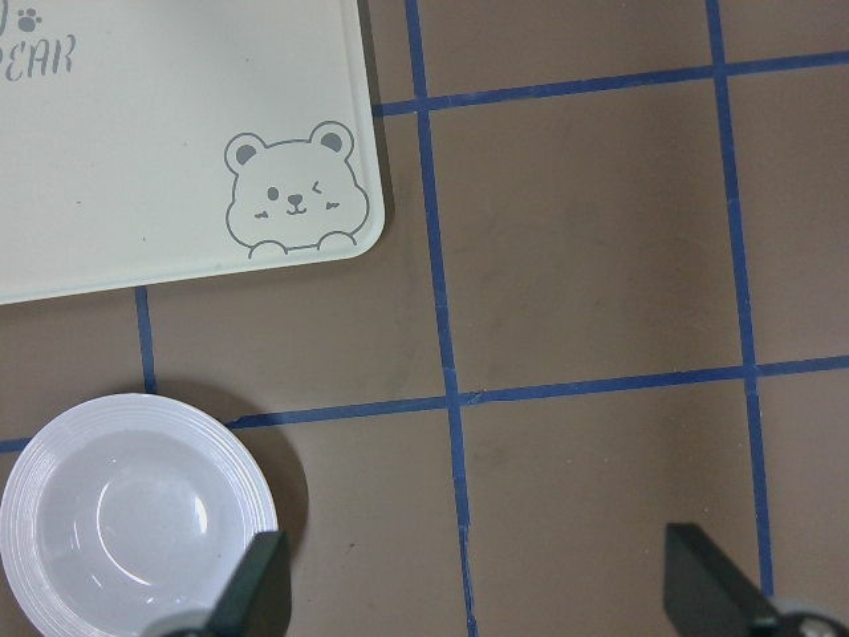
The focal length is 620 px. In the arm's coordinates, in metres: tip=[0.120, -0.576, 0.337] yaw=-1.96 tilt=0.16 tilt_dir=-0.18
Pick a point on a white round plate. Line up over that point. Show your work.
White round plate: pixel (137, 503)
Going straight down, the gripper lands at: (458, 407)
Gap right in the image ~ -0.264 m
Gap up in the image ~ -0.074 m
Image right, in the arm's axes = (cos(yaw), sin(yaw)) = (cos(-1.96), sin(-1.96)) = (-0.379, -0.925)
Image up, in the arm's axes = (-sin(yaw), cos(yaw)) = (0.925, -0.379)
Move = gap right * image right + gap up * image up = -0.264 * (-0.379, -0.925) + (-0.074) * (0.925, -0.379) = (0.032, 0.272) m
New position = tip + move = (0.120, -0.576) + (0.032, 0.272) = (0.152, -0.304) m
Distance to move = sqrt(0.032**2 + 0.272**2) = 0.274 m
Lined up to begin with (within 0.02 m)? 0.274 >= 0.02, so no
